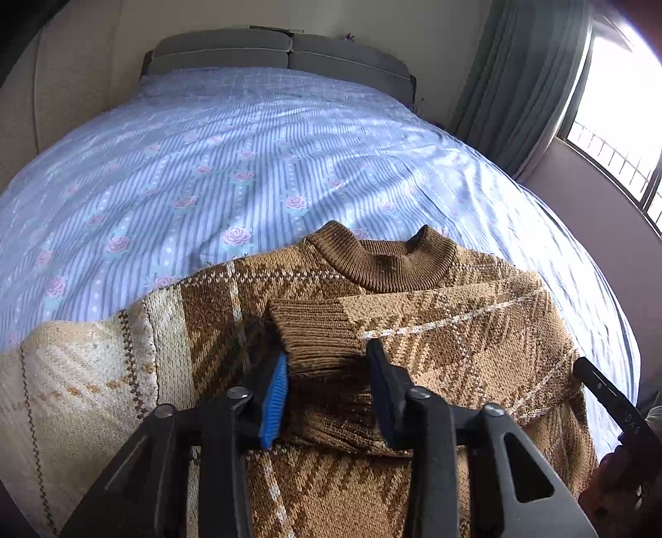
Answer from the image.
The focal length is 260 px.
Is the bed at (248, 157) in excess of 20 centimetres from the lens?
yes
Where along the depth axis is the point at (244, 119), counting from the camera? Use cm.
39.2 centimetres
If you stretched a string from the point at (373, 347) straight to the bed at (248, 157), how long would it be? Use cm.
27.0 centimetres
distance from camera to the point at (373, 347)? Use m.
0.110 metres
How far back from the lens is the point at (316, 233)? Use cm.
18.2 centimetres
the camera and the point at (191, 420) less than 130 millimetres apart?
yes
